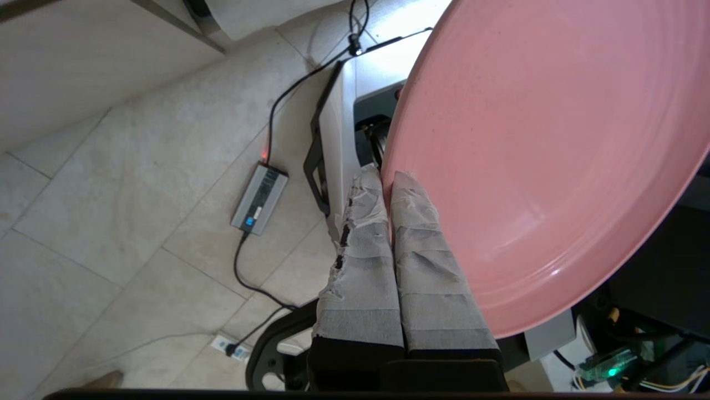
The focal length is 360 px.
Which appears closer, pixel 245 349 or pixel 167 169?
pixel 167 169

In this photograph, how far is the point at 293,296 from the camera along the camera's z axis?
1.275m

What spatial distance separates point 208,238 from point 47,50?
936mm

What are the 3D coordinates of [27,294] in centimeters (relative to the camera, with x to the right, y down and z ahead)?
(-97.1, 26.7, 105.3)

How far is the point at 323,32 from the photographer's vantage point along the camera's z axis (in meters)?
1.021

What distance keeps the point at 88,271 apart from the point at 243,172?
0.554m

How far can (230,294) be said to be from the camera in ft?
3.977

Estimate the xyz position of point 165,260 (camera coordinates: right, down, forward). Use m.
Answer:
(-0.596, 0.176, 1.122)

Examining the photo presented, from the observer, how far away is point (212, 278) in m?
1.179

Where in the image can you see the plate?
[543, 150]

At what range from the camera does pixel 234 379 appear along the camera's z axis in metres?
1.328

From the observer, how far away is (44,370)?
1137mm

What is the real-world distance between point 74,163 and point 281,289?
71.2 centimetres

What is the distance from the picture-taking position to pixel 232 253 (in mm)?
1168

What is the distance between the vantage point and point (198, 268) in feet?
3.788

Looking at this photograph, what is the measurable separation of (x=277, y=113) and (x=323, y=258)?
50.9 centimetres

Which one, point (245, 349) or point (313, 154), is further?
point (245, 349)

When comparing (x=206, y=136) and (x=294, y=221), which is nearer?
(x=206, y=136)
